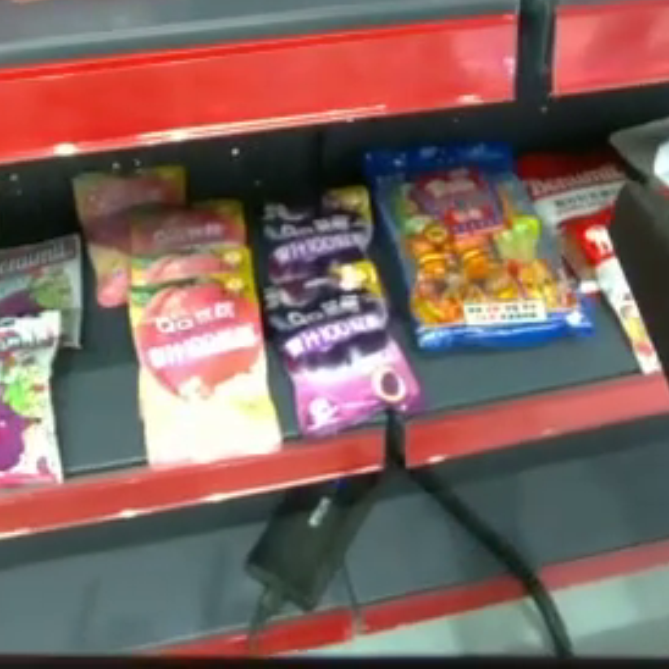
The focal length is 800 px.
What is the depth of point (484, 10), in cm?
36.4
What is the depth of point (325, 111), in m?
0.366
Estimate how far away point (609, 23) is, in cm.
37.1
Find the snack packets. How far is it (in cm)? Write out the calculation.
Pixel: (274, 318)
Endpoints: (266, 327), (384, 295)
Size in the image = sqrt((384 - 266)^2 + (327 - 295)^2) = 122 px
Physical size ≈ 11.4 cm
Distance from the camera = focal length * physical size / size in the image = 800 * 11.4 / 122 = 74.8 cm
